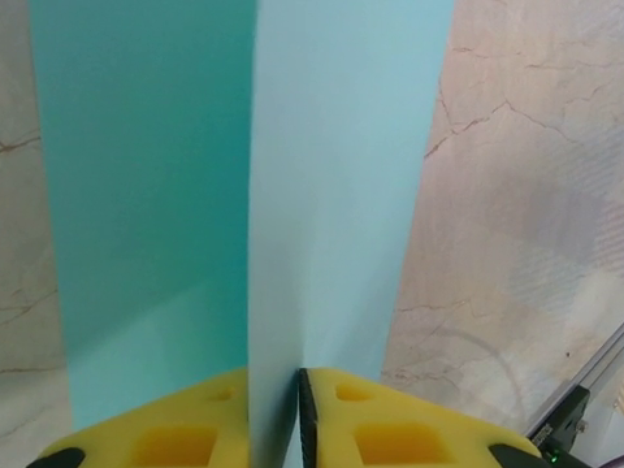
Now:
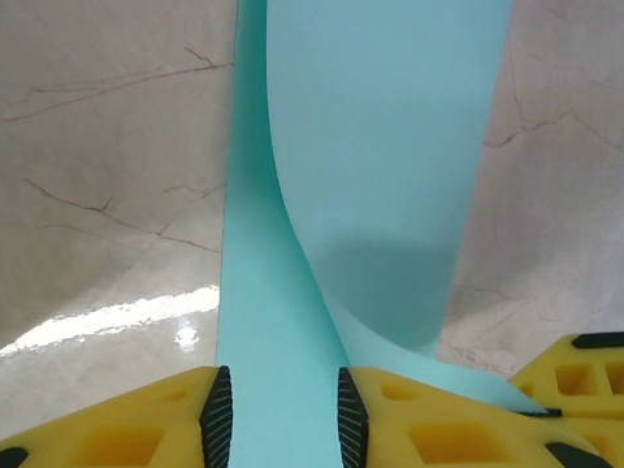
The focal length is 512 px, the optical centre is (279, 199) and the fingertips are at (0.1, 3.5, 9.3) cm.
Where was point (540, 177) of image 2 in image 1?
[471, 179]
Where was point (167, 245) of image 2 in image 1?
out of view
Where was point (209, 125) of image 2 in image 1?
[16, 224]
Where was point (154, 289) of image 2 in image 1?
out of view
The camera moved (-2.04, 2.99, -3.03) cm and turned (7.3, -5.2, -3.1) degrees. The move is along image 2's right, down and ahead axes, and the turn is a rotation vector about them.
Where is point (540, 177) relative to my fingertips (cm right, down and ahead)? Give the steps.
Same point in image 1: (471, 179)
Lens distortion: small
Without the rotation = (471, 179) rotated by (-7.3, 5.2, 3.1) degrees = (526, 257)
Disparity in y = 257 - 177 = 80 px
Pixels from centre = 257 - 199 = 58 px
Depth = (focal length × move down - pixels from centre × move ahead) / disparity = (512 × 2.99 - 58 × (-3.03)) / 80 = (1530.88 - (-175.74)) / 80 = 1706.62 / 80 = 21.3 cm
Right of the camera = (x - centre x) × depth / focal length = (540 - 279) × 21.3 / 512 = 10.9 cm
Down from the camera = (y - centre y) × depth / focal length = (177 - 199) × 21.3 / 512 = -0.9 cm
Offset = (right, down, depth) - fingertips = (10.9, -0.9, 21.3) - (0.1, 3.5, 9.3) = (10.8, -4.4, 12.0) cm
If I closed now, would that point be between the fingertips? no
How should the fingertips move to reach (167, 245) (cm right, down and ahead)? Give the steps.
Same point in image 1: out of view, so can't triangulate
Depth ≈ 11.8 cm
Right of the camera = (x - centre x) × depth / focal length = (167 - 279) × 11.8 / 512 = -2.6 cm
Down from the camera = (y - centre y) × depth / focal length = (245 - 199) × 11.8 / 512 = 1.1 cm
Offset = (right, down, depth) - fingertips = (-2.6, 1.1, 11.8) - (0.1, 3.5, 9.3) = (-2.7, -2.4, 2.5) cm
If I closed now, would that point be between the fingertips? no
